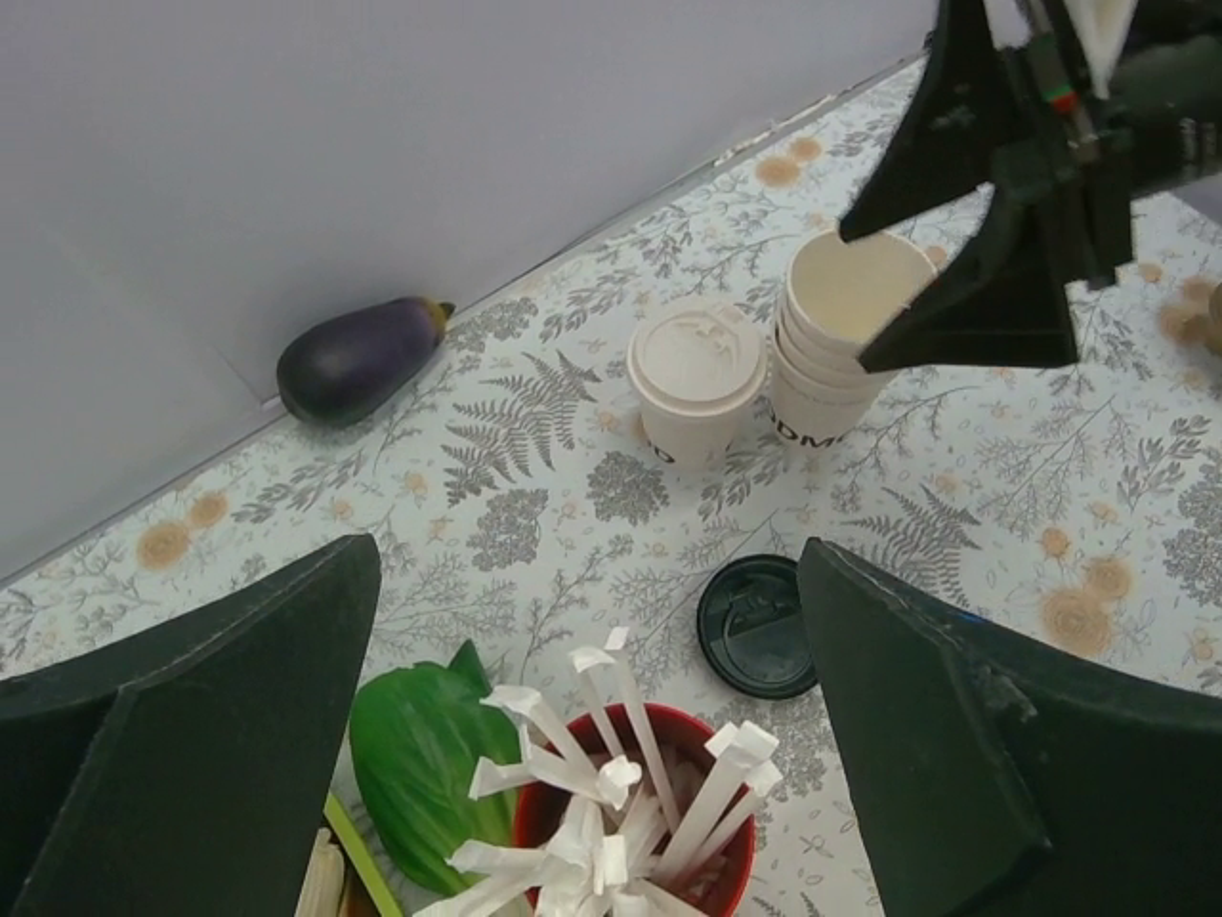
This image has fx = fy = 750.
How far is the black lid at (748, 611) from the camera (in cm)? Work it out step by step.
True size ≈ 8.8 cm
Opposite edges: (738, 560), (765, 697)
Size in the image = √((765 − 738)² + (697 − 560)²) = 140 px
Distance from the camera = focal length × true size ÷ size in the image = 750 × 8.8 ÷ 140 = 47.1 cm
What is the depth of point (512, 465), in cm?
57.5
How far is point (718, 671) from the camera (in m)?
0.47
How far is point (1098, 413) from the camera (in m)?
0.56
